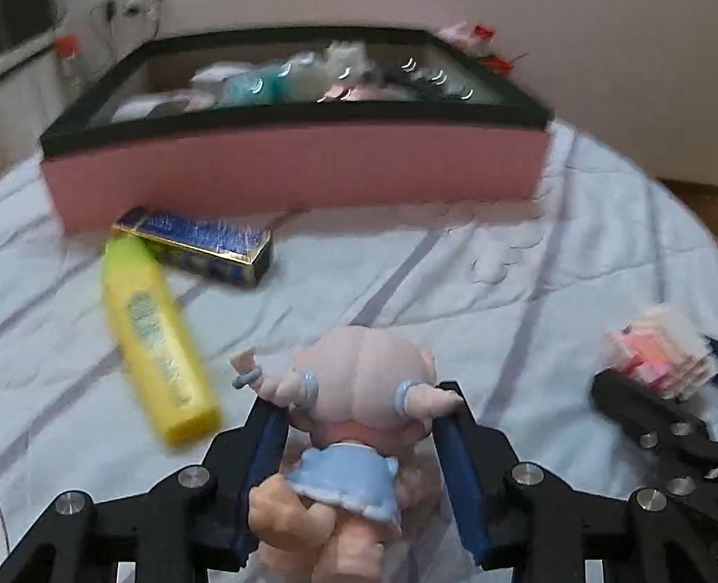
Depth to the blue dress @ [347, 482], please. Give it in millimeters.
83
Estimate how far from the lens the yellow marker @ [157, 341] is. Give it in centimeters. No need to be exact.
13
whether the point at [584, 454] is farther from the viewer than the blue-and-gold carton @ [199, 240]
No.
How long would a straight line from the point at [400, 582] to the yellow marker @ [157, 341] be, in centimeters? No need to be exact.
11
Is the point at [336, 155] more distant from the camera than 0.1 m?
Yes.
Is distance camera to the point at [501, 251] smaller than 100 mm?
No.
